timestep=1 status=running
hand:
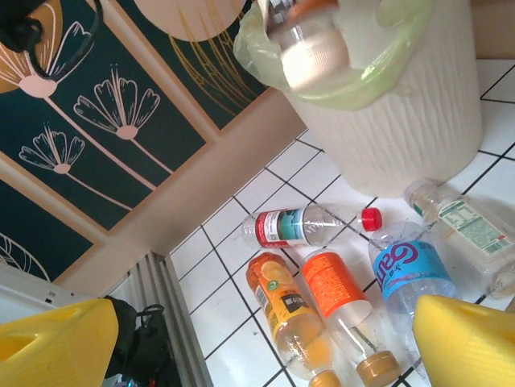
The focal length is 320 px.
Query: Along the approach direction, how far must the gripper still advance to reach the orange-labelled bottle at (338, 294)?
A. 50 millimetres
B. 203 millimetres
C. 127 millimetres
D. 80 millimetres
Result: B
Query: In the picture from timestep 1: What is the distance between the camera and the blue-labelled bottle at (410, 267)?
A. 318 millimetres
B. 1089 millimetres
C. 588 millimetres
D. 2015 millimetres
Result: A
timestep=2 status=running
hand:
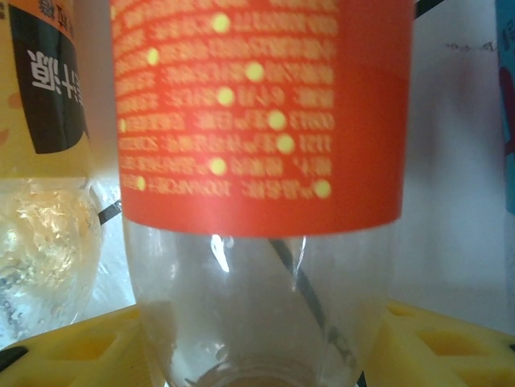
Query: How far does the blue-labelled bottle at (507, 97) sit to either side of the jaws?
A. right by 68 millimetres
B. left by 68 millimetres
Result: A
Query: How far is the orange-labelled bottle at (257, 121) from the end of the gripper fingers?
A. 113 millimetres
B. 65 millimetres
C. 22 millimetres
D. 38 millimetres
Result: B
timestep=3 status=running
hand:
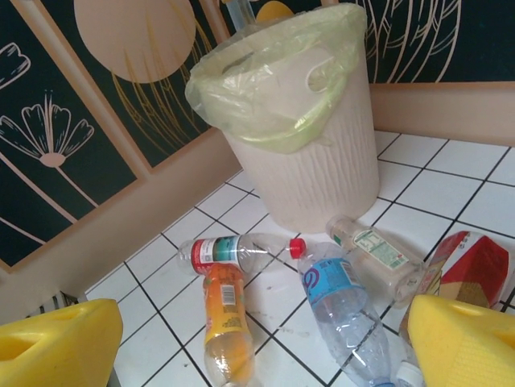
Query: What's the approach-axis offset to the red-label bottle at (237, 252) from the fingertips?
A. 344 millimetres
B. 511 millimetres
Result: A
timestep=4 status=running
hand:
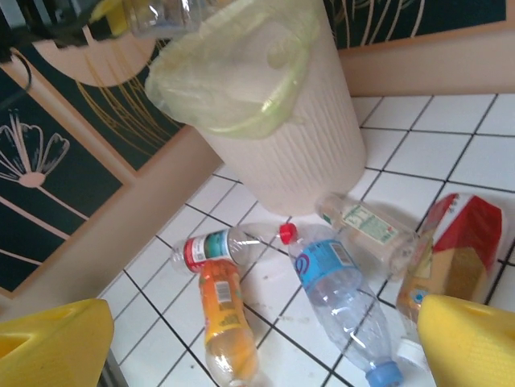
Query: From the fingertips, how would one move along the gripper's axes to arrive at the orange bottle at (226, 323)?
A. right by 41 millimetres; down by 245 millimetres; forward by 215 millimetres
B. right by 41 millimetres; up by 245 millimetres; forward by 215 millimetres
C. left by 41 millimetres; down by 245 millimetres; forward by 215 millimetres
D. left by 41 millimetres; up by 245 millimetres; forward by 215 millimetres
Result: C
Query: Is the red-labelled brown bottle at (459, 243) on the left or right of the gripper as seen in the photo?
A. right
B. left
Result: A
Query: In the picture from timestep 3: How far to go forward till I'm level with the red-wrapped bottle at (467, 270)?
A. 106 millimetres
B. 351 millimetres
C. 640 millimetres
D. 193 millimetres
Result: D
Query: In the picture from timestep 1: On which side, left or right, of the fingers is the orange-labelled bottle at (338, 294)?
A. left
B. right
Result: B
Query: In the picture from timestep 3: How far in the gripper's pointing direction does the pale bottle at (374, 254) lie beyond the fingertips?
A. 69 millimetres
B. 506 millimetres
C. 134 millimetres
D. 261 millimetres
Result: D
